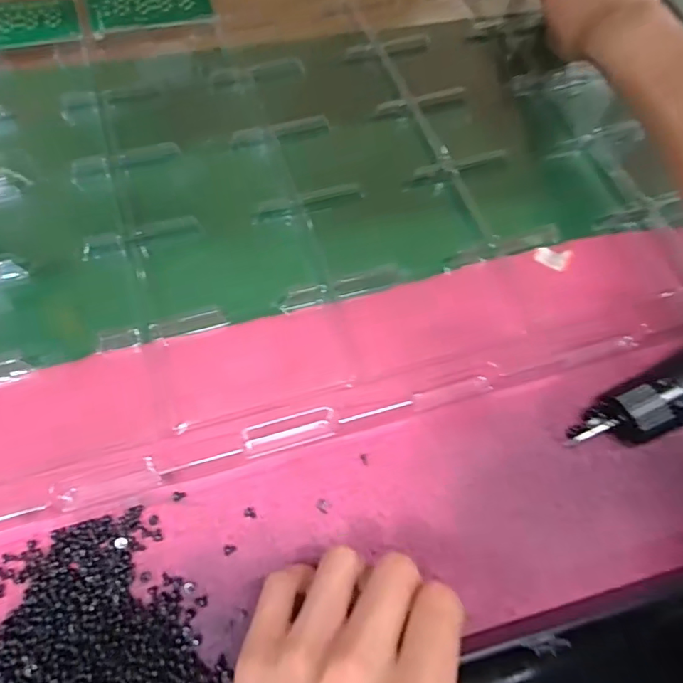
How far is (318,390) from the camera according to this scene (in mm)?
311

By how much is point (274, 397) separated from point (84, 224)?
18.1cm

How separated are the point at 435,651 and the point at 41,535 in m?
0.198

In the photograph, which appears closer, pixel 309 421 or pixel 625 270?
pixel 309 421

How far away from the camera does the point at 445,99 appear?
1.380 feet

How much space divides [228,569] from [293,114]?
1.081 ft

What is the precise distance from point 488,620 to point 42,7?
0.550 metres

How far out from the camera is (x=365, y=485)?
0.296 meters

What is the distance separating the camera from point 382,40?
43.9 cm

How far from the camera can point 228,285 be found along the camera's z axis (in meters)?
0.336

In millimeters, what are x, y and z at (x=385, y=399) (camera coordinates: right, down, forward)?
(23, 33, 312)

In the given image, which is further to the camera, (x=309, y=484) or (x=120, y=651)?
(x=309, y=484)

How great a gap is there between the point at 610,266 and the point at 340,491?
24.2 centimetres

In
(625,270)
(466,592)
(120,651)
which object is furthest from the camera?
(625,270)

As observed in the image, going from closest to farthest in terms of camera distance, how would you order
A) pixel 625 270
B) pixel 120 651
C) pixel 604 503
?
pixel 120 651 < pixel 604 503 < pixel 625 270

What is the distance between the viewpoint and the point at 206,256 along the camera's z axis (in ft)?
1.114

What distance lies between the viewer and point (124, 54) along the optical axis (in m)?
0.393

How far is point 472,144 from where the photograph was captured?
426 millimetres

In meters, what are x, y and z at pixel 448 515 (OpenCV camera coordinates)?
(0.055, 0.094, 0.299)

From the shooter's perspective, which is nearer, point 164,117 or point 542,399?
point 542,399

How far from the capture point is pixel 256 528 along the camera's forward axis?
0.277 metres

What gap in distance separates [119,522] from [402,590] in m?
0.149

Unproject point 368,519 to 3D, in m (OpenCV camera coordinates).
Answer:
(0.012, 0.095, 0.290)
